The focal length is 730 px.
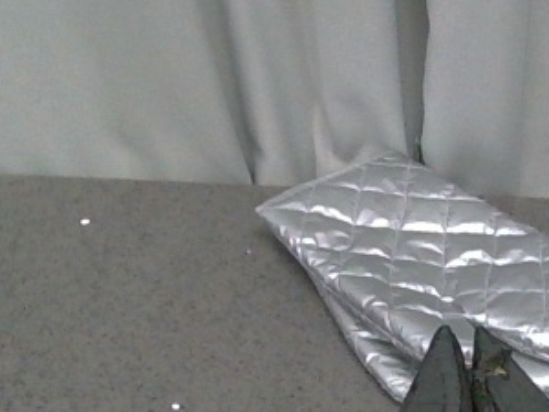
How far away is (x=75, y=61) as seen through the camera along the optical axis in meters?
0.631

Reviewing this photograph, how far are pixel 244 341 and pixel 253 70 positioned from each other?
9.13 inches

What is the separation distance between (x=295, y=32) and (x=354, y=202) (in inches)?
5.82

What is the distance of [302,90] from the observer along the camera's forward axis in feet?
2.046

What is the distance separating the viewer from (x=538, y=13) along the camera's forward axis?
544 mm

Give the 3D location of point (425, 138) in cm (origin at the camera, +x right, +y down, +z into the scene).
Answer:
(12.8, -5.7, 61.0)

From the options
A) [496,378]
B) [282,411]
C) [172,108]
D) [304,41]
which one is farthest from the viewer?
[172,108]

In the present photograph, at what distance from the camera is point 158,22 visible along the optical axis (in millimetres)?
601

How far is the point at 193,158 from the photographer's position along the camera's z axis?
26.36 inches

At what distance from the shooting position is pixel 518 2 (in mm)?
531

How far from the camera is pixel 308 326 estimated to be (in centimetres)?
51.0

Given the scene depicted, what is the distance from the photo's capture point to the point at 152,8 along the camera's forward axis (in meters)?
0.595

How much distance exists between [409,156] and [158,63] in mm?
223

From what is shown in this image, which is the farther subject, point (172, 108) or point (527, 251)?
point (172, 108)

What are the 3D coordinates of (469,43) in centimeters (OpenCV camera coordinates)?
(15.0, -12.6, 55.1)

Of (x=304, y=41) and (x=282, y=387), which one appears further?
(x=304, y=41)

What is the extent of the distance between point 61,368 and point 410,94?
1.115ft

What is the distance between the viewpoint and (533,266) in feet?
1.570

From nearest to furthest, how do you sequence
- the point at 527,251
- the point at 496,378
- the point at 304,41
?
1. the point at 496,378
2. the point at 527,251
3. the point at 304,41

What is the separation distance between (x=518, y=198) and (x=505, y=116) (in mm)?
89

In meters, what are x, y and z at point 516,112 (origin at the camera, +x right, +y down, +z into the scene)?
(0.201, -0.078, 0.585)

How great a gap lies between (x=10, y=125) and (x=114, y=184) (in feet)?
0.329

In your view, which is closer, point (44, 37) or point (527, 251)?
point (527, 251)
